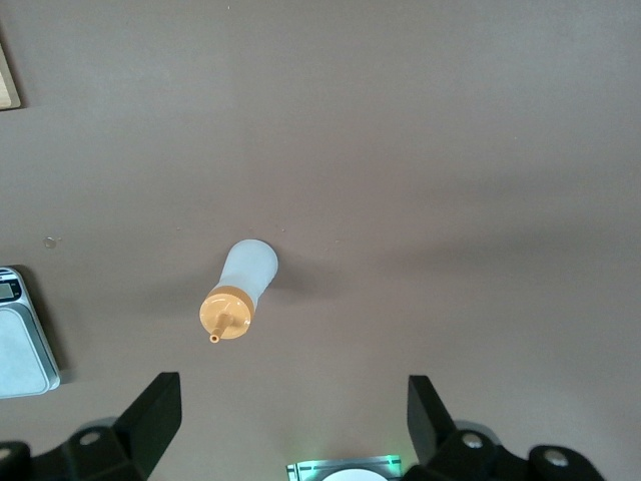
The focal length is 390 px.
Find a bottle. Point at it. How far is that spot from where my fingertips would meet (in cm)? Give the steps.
Where the fingertips would meet: pixel (297, 383), depth ~ 16.4 cm
Bottle: pixel (227, 310), depth ~ 39.2 cm
Ahead = object depth - fingertip depth = 39.2 - 16.4 = 22.8 cm
Right of the fingertips ~ -8.6 cm
Down from the fingertips ~ 0.9 cm
Distance = sqrt(ahead**2 + right**2 + down**2) = sqrt(22.8**2 + (-8.6)**2 + 0.9**2) = 24.4 cm
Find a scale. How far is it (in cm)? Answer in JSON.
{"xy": [30, 373], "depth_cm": 56.4}
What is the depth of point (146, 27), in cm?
45.6
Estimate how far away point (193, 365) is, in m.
0.60
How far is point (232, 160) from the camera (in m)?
0.50
